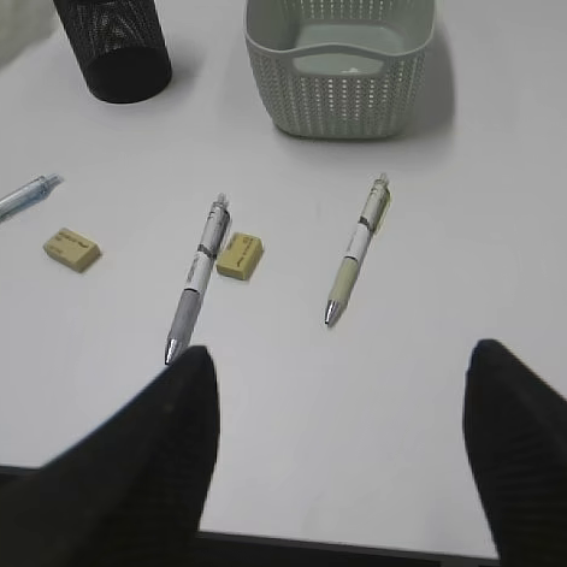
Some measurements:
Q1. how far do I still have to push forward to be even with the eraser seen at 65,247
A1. ~290 mm

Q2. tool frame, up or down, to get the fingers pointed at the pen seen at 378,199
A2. down

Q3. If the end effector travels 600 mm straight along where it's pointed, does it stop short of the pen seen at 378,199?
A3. no

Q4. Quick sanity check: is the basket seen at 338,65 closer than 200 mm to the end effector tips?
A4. no

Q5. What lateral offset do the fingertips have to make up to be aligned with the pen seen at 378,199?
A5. right: 32 mm

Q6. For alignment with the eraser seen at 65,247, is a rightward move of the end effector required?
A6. no

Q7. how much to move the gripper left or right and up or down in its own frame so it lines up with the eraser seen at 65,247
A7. left: 190 mm and down: 86 mm

